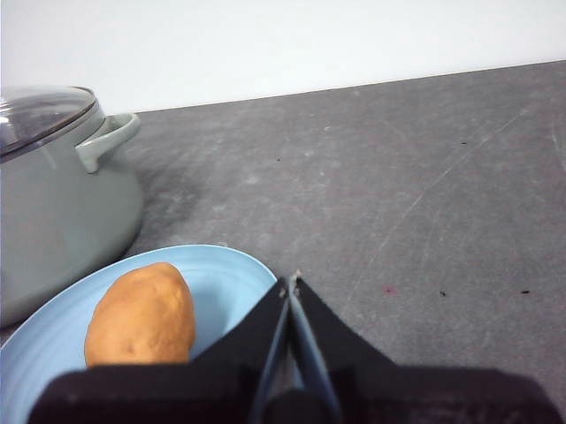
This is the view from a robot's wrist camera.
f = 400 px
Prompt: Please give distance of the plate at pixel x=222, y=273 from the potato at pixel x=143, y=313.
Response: 101 mm

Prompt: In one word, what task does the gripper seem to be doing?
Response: Grasping

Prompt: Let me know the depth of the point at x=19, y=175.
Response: 282 mm

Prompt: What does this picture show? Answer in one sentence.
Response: A dark gripper is over a dark grey tabletop, next to a blue plate with a lumpy orange-brown object on it and a grey-green pot with a see-through lid.

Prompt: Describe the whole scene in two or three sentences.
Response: A light blue plate holding a rounded orange-brown item, which looks like a potato, sits on a scuffed dark grey table. Behind it on the left is part of a grey-green pot with a side handle and a clear lid, and the wall behind the table is white. A dark gripper reaches in from the bottom of the view, and the right side of the table is mostly empty apart from a few small specks and marks.

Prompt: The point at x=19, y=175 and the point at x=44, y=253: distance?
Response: 62 mm

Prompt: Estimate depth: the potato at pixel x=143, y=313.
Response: 234 mm

